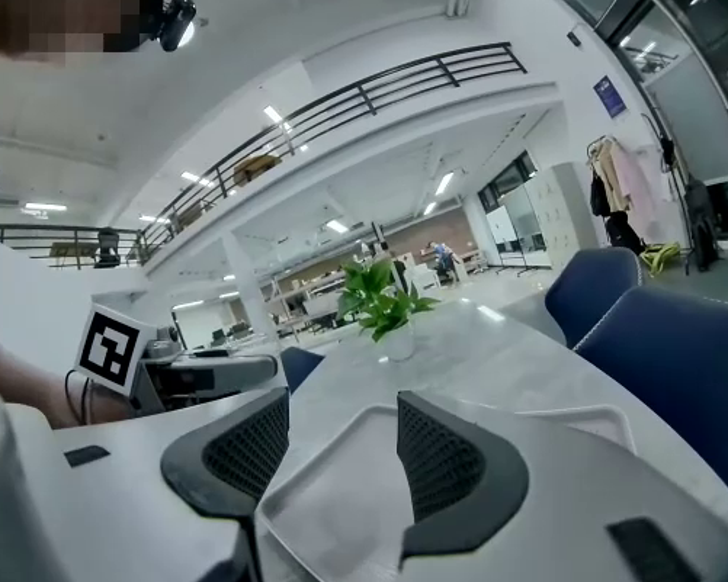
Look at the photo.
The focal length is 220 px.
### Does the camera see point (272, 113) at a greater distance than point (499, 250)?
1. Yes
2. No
2.

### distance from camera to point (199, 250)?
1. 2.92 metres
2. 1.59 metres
1.

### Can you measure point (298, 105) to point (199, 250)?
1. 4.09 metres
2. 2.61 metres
1.

